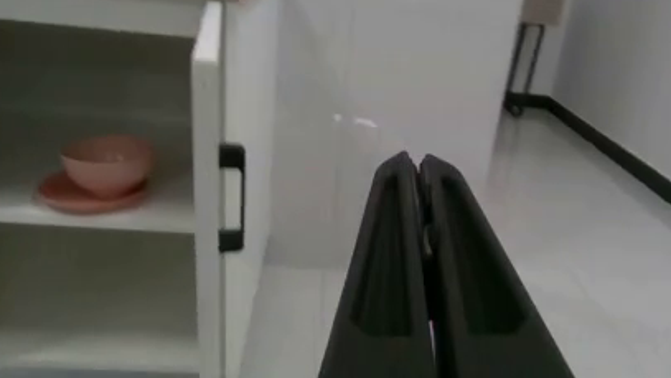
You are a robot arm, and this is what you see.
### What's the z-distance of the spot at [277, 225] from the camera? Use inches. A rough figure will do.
59 inches.

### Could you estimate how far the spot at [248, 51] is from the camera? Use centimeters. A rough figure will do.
83 centimeters.

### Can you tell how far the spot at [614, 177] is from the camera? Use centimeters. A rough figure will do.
221 centimeters.

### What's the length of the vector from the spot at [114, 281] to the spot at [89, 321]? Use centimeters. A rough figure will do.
11 centimeters.

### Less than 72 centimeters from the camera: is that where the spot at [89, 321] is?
No.

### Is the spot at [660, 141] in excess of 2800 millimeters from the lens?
No.

